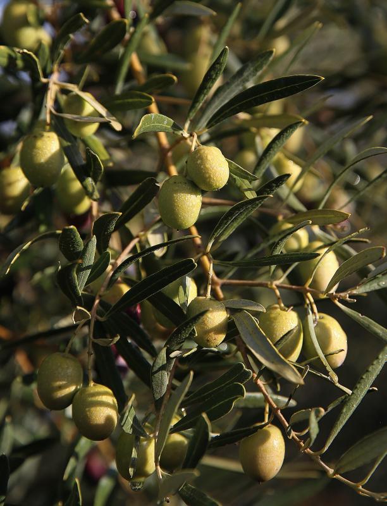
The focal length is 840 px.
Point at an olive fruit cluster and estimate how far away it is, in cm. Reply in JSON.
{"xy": [79, 396], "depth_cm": 32.5}
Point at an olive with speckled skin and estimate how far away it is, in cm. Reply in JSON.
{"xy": [59, 380], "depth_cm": 32.5}
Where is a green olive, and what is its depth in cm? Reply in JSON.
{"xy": [281, 327], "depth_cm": 32.3}
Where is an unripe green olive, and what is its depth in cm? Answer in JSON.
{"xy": [262, 453], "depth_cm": 32.1}
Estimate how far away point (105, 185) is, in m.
0.43
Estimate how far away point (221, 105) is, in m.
0.37
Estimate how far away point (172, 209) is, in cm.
31.4
